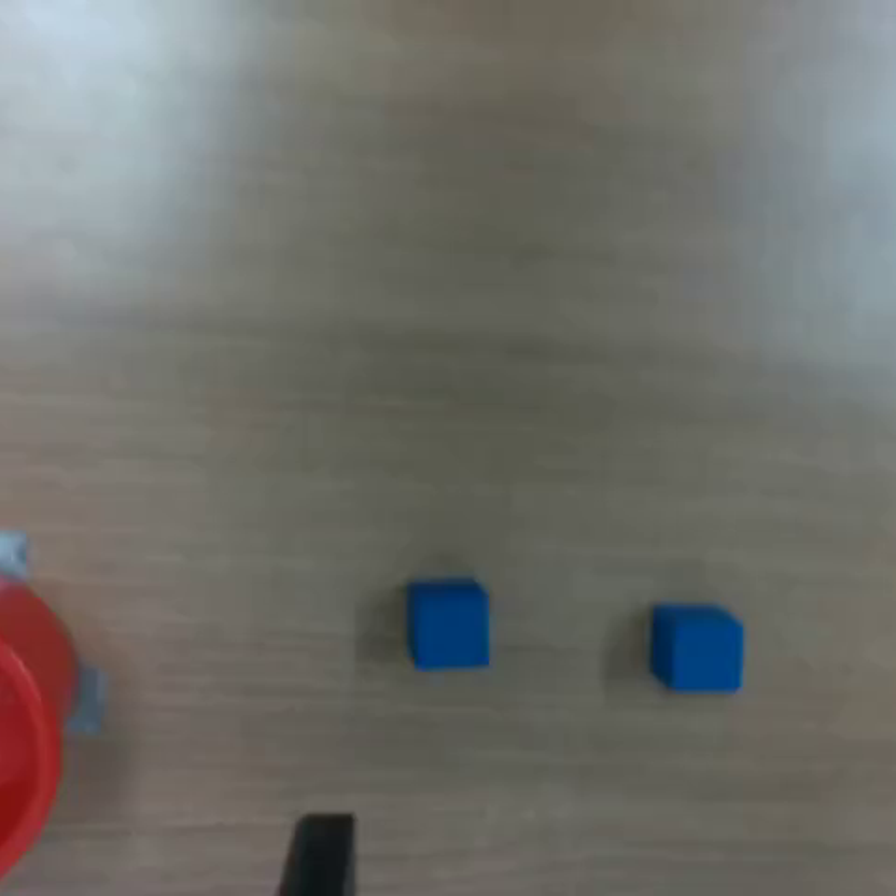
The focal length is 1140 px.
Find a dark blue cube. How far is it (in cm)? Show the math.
Location: (447, 607)
Endpoints: (446, 579), (450, 667)
Span in the image = √((450 − 446)² + (667 − 579)²) = 88 px
Physical span ≈ 3.2 cm
Distance = focal length × physical span ÷ span in the image = 1140 × 3.2 ÷ 88 = 41.5 cm
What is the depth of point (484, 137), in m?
0.395
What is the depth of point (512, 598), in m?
0.415
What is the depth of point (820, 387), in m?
0.422
